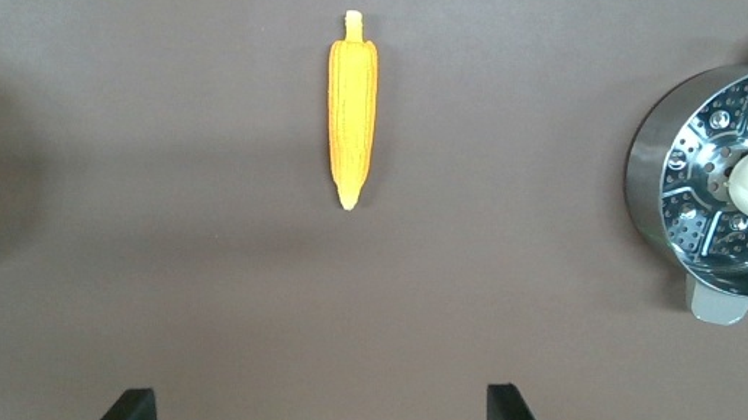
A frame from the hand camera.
Before approaching the corn, how far must I move horizontally and vertically to be lined up? No need to be exact. Answer in a sentence.
Depth aside, aligning with the corn needs a move of 0.01 m to the right and 0.09 m up.

